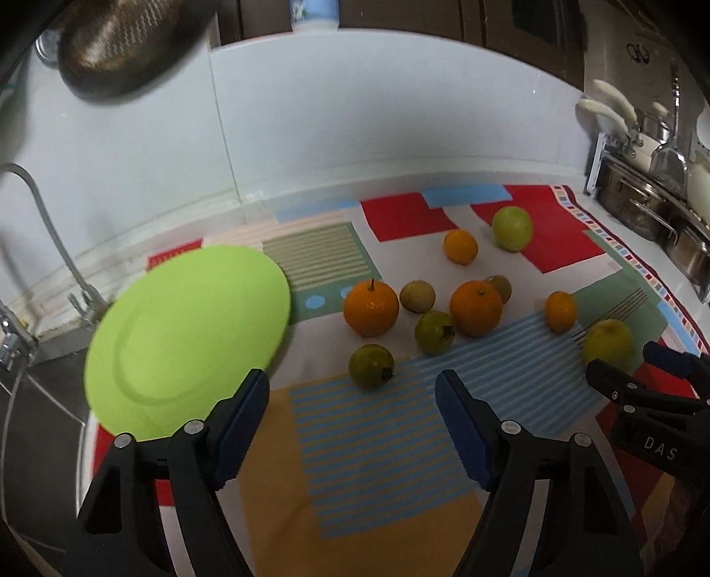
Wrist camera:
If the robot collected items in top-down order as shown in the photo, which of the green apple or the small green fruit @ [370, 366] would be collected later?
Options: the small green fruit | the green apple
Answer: the small green fruit
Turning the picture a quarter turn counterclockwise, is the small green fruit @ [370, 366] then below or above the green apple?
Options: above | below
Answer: below
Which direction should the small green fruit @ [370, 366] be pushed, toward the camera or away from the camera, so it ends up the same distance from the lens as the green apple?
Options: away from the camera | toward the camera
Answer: away from the camera
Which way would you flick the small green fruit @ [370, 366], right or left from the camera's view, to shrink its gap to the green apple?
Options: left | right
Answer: right
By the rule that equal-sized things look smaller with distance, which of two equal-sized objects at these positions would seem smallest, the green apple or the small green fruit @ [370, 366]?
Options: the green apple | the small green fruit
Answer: the green apple
